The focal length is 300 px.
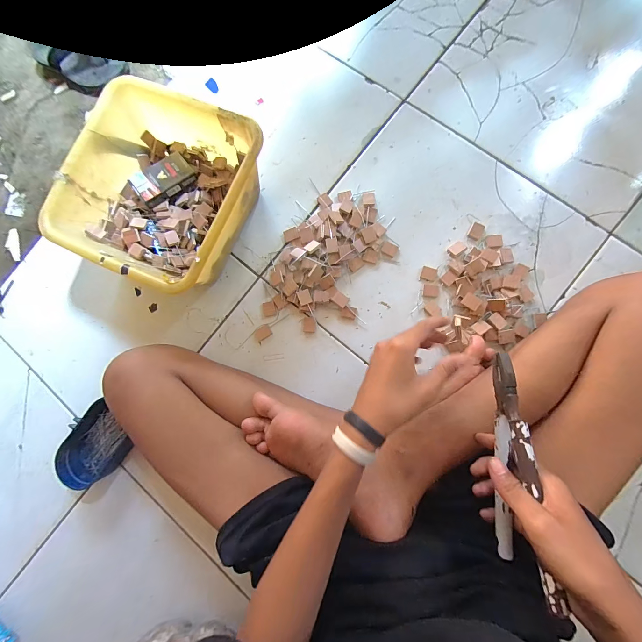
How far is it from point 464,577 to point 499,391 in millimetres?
187

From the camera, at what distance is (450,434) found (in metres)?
0.363

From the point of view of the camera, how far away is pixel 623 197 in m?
0.467

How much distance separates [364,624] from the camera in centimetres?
27.9

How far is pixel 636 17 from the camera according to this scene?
489 millimetres

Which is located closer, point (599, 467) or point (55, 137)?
point (599, 467)

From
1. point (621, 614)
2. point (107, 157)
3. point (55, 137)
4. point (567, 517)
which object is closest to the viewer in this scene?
point (621, 614)

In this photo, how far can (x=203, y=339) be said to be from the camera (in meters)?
0.503

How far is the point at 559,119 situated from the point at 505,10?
222 millimetres

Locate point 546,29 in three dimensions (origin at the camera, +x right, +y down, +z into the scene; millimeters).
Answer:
(382, -493, 502)

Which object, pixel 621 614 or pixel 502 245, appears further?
pixel 502 245

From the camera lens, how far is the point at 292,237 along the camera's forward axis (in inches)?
19.96

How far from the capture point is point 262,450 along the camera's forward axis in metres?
0.405

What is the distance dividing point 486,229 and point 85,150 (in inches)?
24.61

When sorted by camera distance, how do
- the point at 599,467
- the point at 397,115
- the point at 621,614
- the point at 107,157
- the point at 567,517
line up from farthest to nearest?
the point at 397,115, the point at 107,157, the point at 599,467, the point at 567,517, the point at 621,614

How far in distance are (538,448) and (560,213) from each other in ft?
1.193

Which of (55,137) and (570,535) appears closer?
(570,535)

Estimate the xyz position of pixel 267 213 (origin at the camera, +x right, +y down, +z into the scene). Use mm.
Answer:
(-94, -189, 520)

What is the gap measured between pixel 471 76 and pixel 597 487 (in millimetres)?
632

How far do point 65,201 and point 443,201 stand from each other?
0.586 meters

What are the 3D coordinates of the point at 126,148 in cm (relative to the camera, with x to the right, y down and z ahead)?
(-31.7, -28.2, 48.5)

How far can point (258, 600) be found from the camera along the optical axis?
0.284 m

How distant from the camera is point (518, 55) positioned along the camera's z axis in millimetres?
506
